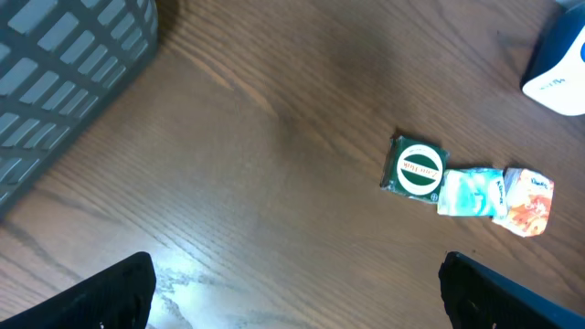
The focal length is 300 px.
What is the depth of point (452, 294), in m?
0.089
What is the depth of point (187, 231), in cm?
31.4
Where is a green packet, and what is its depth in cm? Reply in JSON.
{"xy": [417, 159], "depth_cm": 33.1}
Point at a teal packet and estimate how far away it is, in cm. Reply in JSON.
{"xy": [472, 195], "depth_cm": 33.3}
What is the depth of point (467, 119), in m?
0.374
